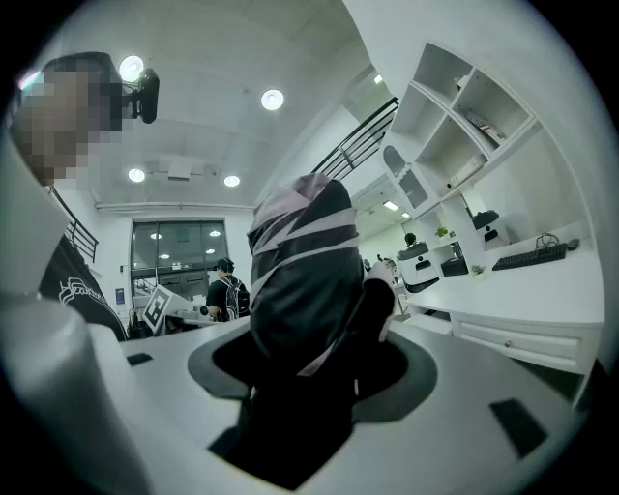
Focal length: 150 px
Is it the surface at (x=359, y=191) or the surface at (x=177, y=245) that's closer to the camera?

the surface at (x=359, y=191)

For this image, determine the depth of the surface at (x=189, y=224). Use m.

about 4.32 meters

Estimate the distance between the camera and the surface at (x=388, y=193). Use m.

about 3.51 meters

